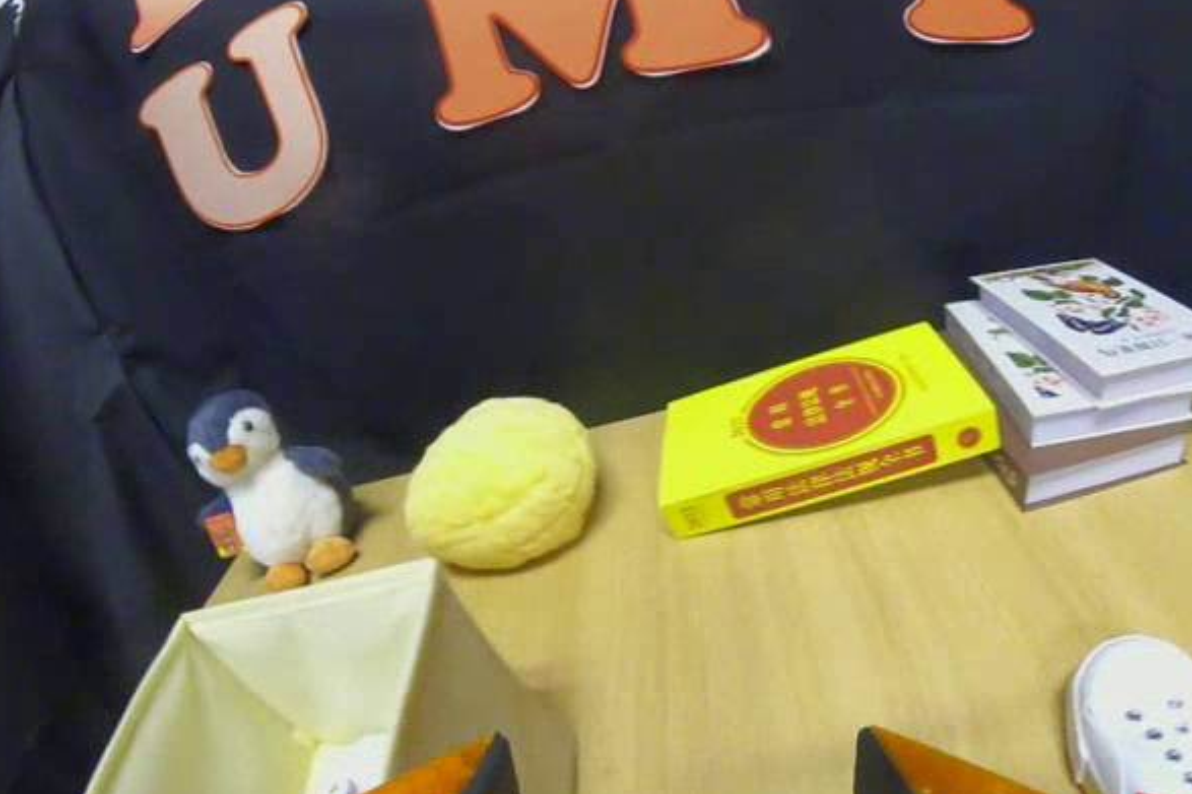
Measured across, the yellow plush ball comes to 15.0cm.
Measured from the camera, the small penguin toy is 59.5cm away.
